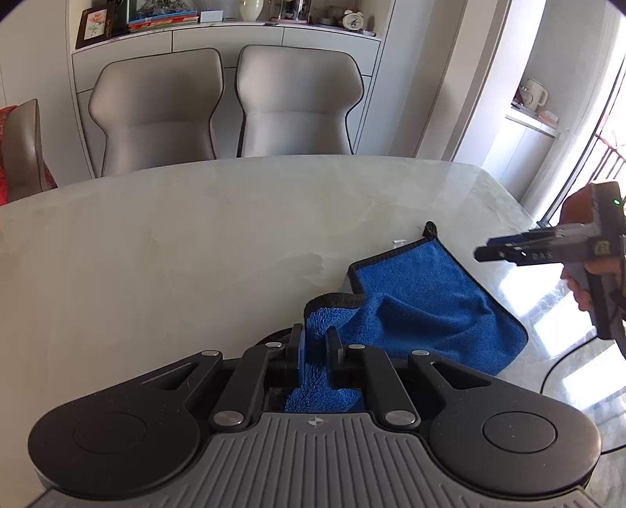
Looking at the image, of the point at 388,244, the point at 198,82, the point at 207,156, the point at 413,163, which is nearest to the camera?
the point at 388,244

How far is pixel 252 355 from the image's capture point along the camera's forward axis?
9.3cm

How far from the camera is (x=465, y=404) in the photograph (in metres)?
0.064

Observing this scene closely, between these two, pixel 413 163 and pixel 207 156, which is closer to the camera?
pixel 413 163

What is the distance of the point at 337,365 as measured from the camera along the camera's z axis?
0.321ft

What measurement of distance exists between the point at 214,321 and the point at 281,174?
0.279 metres

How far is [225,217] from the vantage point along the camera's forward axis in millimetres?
374

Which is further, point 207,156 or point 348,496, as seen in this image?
point 207,156

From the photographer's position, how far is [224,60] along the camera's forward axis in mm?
866

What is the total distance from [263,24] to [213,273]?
1.021 meters

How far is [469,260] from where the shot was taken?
395 millimetres

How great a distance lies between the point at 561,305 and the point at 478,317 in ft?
0.720

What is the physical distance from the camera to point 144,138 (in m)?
0.790

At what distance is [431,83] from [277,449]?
1.571 meters

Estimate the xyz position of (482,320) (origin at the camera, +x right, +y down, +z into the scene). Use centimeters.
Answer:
(20.5, 6.8, 31.6)

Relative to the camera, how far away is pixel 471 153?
4.179 feet

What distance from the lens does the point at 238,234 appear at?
14.11 inches

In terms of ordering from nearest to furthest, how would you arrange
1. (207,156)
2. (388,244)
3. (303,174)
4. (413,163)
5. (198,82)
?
(388,244)
(303,174)
(413,163)
(198,82)
(207,156)

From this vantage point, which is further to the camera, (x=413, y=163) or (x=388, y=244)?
(x=413, y=163)

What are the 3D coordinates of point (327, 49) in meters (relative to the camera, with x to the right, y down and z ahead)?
(0.046, -0.790, 0.873)

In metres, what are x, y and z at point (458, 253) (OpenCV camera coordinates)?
(0.214, -0.018, 0.403)

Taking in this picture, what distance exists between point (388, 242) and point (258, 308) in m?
0.199

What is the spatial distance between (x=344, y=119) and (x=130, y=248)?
937 millimetres
